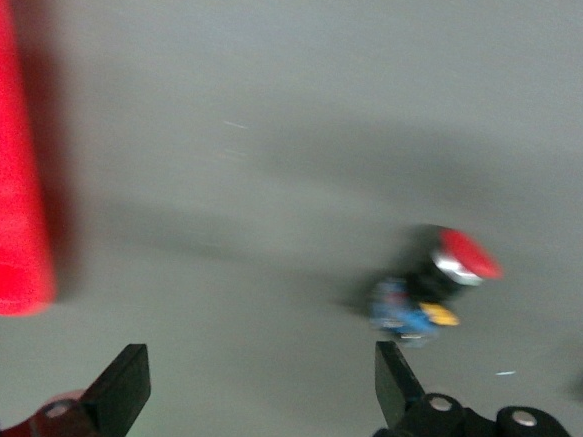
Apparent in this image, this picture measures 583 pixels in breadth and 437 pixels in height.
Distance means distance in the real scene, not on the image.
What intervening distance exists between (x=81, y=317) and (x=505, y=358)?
33.5 centimetres

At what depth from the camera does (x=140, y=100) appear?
22.6 cm

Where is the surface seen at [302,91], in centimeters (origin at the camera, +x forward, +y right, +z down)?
(21.8, 0.6, -7.1)

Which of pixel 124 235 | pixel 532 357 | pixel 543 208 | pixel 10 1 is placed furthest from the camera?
pixel 532 357

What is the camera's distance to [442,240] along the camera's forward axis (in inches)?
9.72

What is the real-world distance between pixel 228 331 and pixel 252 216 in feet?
0.34

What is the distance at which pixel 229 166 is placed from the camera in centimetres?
24.1

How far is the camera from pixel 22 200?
23.5 cm

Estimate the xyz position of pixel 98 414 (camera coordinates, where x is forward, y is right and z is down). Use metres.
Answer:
(0.112, -0.057, 0.058)

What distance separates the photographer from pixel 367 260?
0.870 ft

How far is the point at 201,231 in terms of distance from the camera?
0.26 metres

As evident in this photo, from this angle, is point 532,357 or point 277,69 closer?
point 277,69

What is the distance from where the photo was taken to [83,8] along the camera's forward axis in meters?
0.20

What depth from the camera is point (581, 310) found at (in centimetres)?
27.2

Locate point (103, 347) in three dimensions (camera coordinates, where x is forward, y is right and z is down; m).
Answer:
(0.321, -0.158, 0.108)

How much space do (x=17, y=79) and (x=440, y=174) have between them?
0.26m

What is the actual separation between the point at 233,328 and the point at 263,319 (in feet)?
0.09

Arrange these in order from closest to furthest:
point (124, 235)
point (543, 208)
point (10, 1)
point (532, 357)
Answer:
point (10, 1)
point (543, 208)
point (124, 235)
point (532, 357)

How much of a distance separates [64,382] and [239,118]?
0.30 meters

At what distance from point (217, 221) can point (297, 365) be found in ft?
0.46

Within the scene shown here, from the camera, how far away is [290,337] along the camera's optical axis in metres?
0.30

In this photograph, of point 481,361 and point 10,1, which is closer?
point 10,1

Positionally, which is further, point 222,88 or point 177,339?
point 177,339
